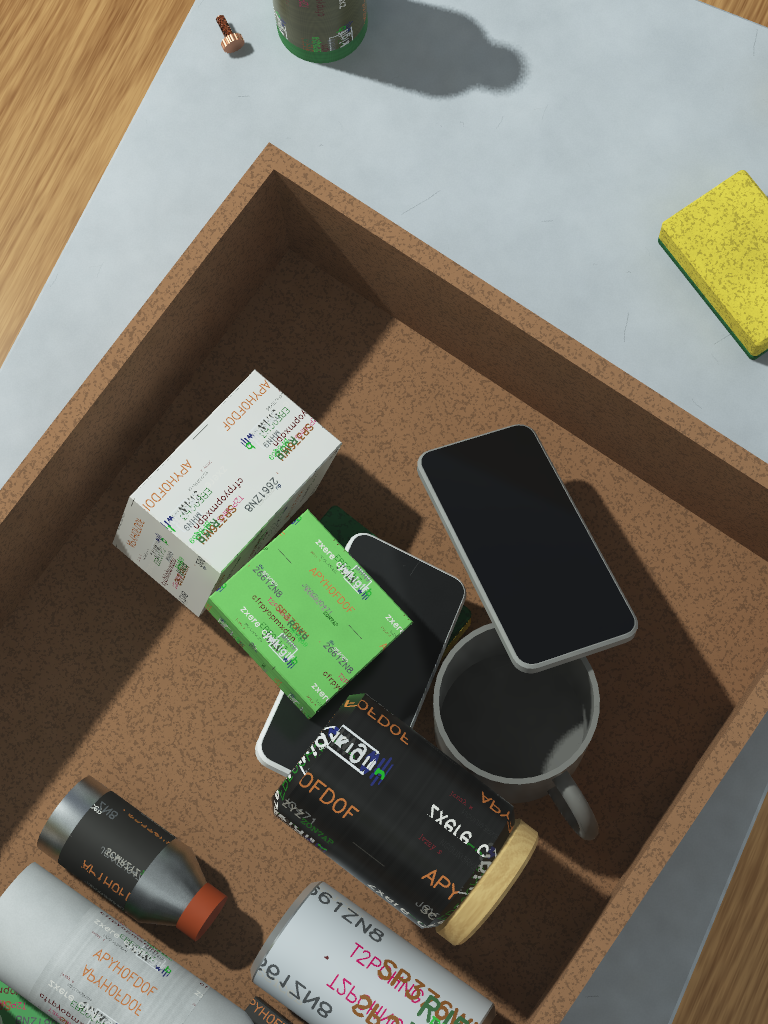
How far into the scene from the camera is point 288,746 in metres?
1.074

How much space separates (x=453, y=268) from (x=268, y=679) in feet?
0.858

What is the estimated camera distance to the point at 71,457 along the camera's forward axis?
1.115m

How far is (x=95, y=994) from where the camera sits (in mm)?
1038

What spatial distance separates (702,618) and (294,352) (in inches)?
11.46

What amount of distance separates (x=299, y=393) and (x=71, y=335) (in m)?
0.146

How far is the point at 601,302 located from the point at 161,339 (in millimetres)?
276

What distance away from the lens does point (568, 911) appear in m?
1.133

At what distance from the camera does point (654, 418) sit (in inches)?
42.81

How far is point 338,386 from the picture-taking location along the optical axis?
121.6 centimetres

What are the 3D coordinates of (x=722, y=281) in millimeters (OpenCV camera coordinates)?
(201, -137, 1200)

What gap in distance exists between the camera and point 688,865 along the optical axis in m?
1.141

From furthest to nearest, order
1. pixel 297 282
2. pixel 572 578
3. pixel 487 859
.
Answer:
pixel 297 282 → pixel 572 578 → pixel 487 859

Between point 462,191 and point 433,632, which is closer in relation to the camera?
point 433,632

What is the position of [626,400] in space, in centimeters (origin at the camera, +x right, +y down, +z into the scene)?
(13.1, -6.0, 109.1)

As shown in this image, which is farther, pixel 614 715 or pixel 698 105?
pixel 698 105

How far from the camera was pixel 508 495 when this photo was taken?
44.15 inches
